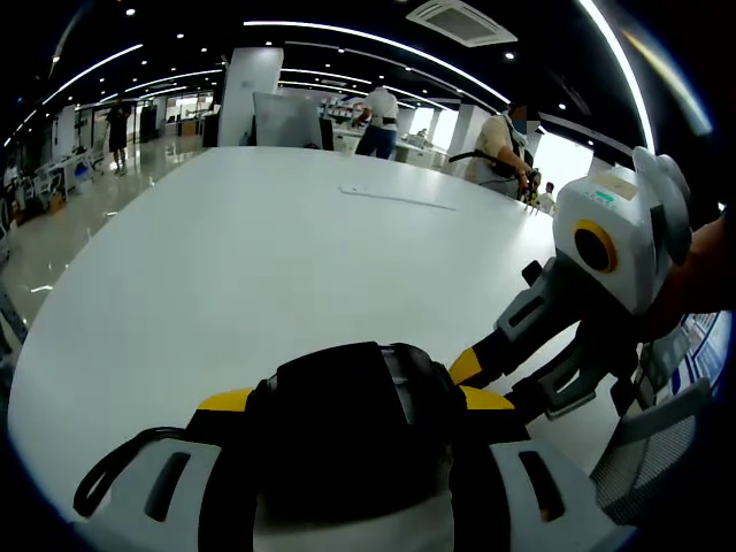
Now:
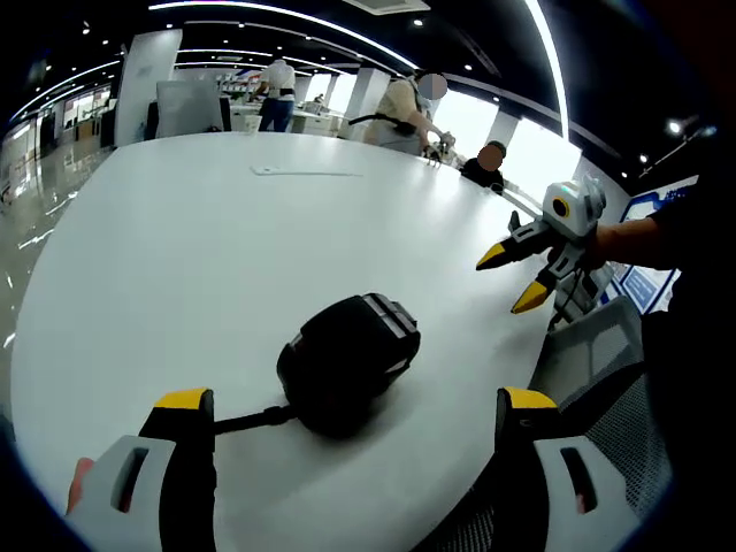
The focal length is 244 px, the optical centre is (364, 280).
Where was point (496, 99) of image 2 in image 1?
[590, 143]
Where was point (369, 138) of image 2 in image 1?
[468, 176]
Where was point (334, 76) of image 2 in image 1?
[436, 111]
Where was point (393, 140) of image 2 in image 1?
[492, 180]
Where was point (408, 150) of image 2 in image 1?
[507, 191]
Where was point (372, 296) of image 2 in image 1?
[400, 348]
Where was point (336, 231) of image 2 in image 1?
[411, 263]
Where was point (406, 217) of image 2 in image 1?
[494, 260]
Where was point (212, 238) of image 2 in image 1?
[273, 245]
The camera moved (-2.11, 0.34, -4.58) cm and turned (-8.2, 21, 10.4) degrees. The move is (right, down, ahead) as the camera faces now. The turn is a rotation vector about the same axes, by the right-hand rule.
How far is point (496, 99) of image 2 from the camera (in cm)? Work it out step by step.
Same point in image 1: (590, 143)
Lens distortion: too large to triangulate
Depth by eye ≈ 346.9 cm
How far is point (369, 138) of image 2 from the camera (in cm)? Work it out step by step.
Same point in image 1: (468, 176)
Lens distortion: too large to triangulate
Depth by eye ≈ 144.5 cm
